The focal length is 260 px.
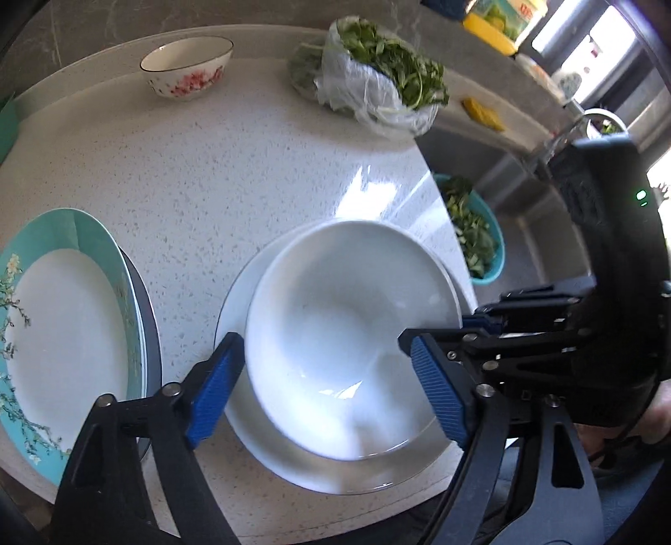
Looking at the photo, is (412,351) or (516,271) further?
(516,271)

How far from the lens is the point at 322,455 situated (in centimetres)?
10.5

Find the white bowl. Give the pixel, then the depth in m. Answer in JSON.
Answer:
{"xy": [347, 335], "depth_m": 0.166}

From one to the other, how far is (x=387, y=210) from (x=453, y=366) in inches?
7.04

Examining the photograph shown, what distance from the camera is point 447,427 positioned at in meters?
0.072

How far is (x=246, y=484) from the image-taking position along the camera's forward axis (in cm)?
13.3

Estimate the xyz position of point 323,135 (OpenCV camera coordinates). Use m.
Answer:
(-0.006, -0.145, 0.249)

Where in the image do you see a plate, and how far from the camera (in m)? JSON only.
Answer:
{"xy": [293, 457], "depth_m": 0.108}

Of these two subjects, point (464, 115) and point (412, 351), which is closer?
point (412, 351)

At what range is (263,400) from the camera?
0.350 ft

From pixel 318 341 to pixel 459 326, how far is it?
8.6 centimetres

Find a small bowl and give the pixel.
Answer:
[186, 67]

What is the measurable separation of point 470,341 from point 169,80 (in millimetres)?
347

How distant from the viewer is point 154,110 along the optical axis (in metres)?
0.207

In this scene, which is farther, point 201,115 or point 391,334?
point 201,115

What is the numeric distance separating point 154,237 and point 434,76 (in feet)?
1.188

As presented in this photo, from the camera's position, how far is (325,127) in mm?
255

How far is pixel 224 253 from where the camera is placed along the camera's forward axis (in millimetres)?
184

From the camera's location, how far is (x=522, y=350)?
79 millimetres

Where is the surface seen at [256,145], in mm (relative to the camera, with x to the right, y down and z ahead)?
(-70, -121, 223)
